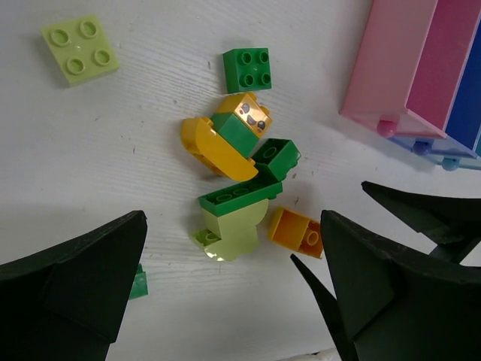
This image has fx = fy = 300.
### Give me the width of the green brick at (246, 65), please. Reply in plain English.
The real width of the green brick at (246, 65) is roughly 3.6 centimeters.

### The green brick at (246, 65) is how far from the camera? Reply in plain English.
The image puts the green brick at (246, 65) at a depth of 22.4 centimeters.

